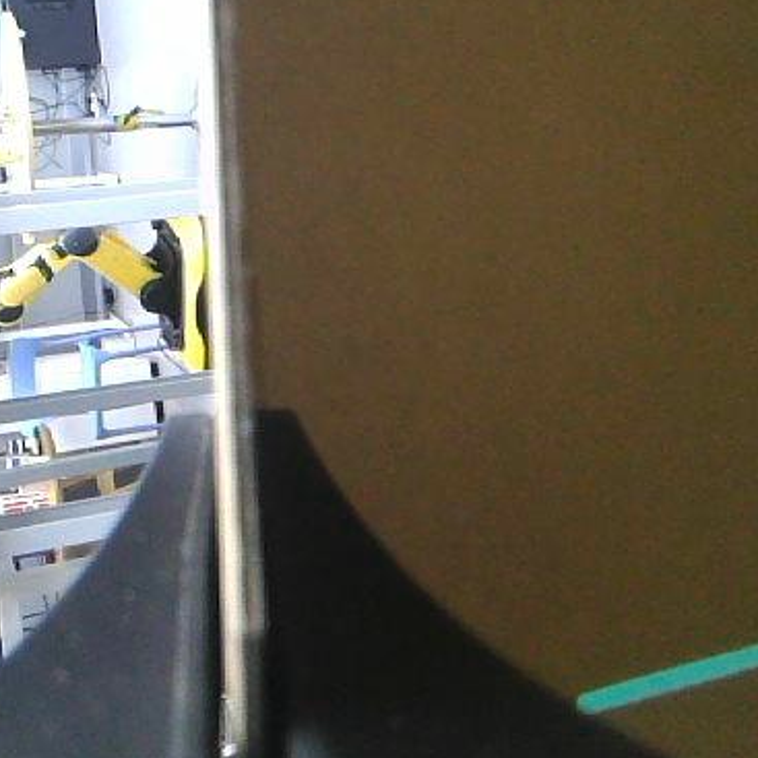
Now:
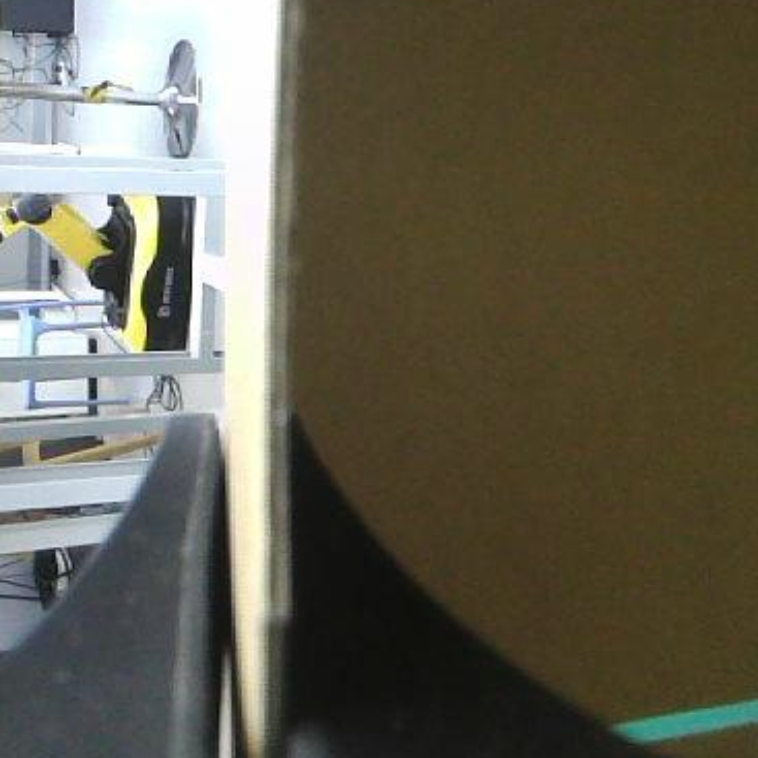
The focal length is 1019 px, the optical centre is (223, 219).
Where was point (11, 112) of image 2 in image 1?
[49, 149]
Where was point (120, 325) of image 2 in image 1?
[179, 346]
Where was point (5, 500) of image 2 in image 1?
[85, 532]
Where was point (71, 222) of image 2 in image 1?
[118, 250]
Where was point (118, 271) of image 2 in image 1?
[170, 293]
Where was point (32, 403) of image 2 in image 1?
[101, 433]
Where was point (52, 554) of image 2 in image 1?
hidden
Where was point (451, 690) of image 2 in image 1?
on the gripper
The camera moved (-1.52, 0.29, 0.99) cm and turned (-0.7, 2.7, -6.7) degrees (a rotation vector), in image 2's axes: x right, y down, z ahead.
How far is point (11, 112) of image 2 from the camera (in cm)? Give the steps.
In image 1: (49, 149)
Lens distortion: small
With the camera's turn undone = (49, 149) rotated by (0.7, -2.7, 6.7) degrees = (9, 113)
Parallax in x = 9 - 11 = -2 px, too small to triangulate
Depth ≈ 514.5 cm
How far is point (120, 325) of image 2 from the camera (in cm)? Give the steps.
In image 1: (179, 346)
Lens distortion: small
With the camera's turn undone = (179, 346) rotated by (0.7, -2.7, 6.7) degrees = (117, 325)
Parallax in x = 117 - 120 = -3 px, too small to triangulate
Depth ≈ 354.2 cm
